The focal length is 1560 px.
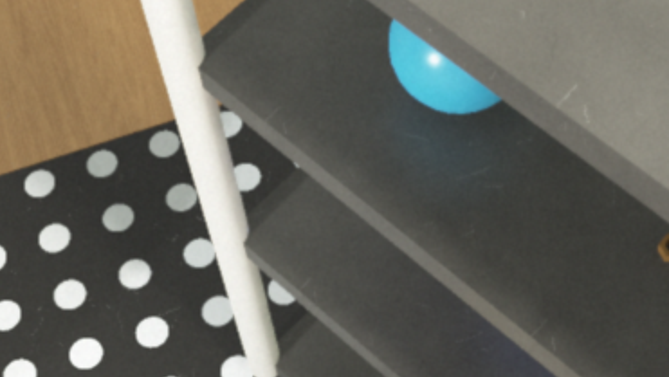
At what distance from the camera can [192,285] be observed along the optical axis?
3.275ft

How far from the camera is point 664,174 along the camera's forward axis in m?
0.443

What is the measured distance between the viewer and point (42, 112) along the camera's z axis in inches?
73.25

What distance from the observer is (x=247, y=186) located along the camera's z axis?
103.2cm

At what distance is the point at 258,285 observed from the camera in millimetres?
860
